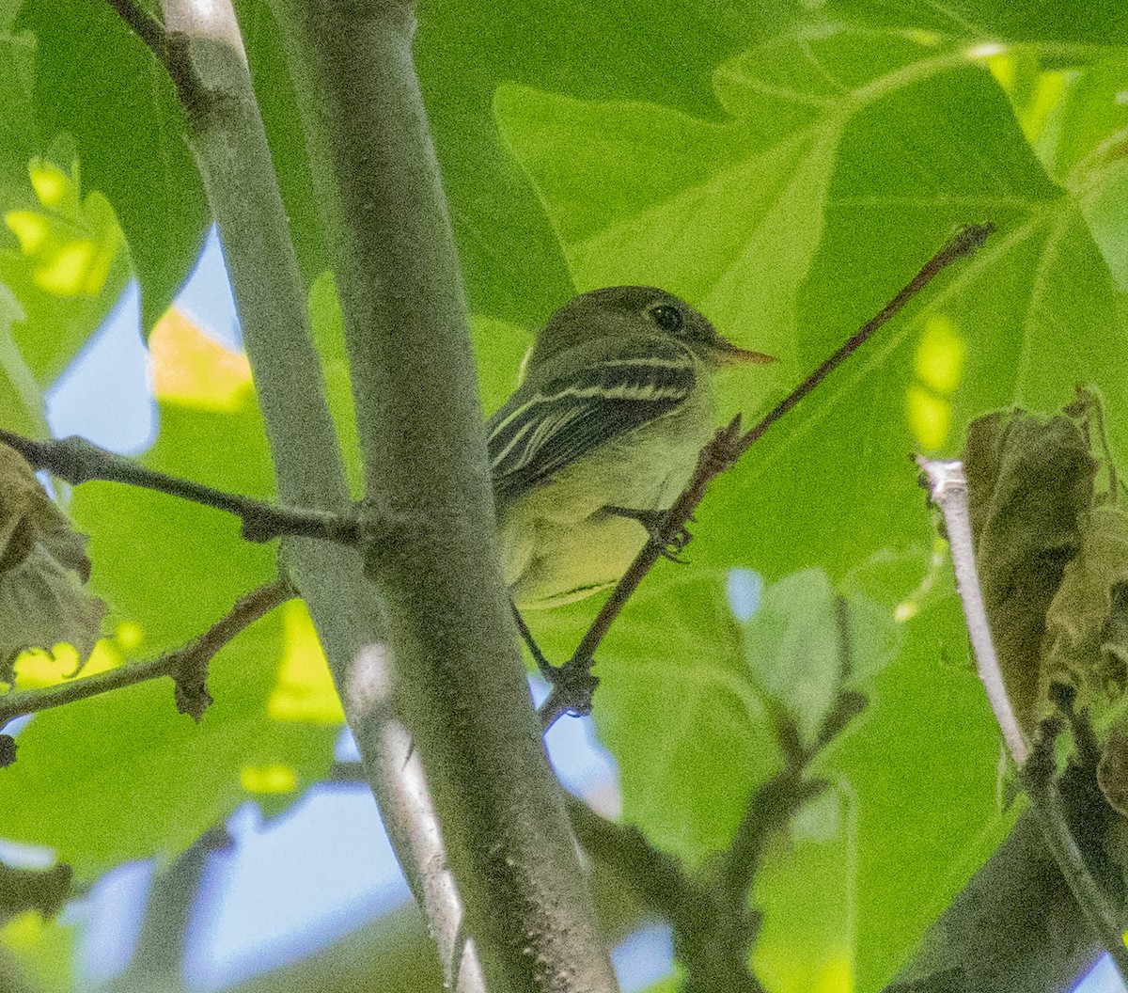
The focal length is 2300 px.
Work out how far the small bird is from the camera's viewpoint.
About 34.1 centimetres
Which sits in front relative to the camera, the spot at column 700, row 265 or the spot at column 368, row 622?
The spot at column 368, row 622
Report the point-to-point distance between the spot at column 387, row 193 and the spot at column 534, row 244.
About 5.1 centimetres
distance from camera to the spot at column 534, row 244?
About 28.2 centimetres
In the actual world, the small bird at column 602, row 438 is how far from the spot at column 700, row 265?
About 5.0 centimetres
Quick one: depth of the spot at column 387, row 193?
About 23.3 centimetres
